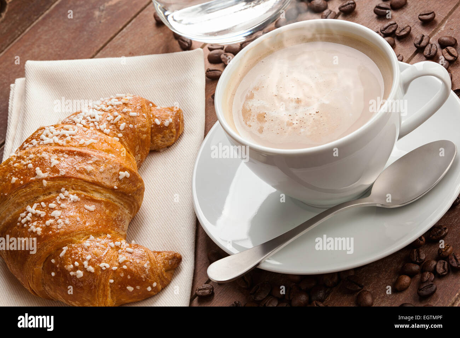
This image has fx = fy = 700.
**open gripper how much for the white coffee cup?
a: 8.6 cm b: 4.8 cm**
a

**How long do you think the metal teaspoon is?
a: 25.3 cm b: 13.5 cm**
b

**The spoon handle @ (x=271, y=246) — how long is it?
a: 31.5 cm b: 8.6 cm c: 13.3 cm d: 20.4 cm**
b

